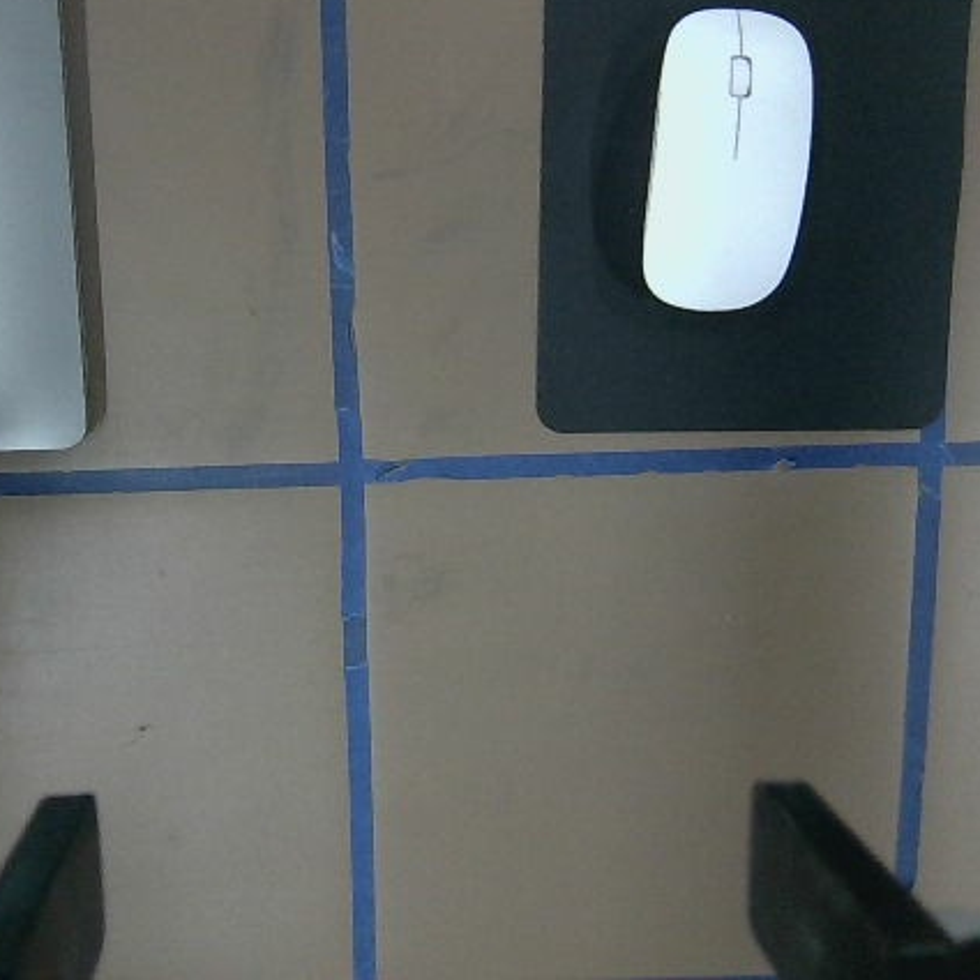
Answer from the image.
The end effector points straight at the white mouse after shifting 13 centimeters right and 14 centimeters up.
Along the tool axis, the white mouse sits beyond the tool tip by 25 centimeters.
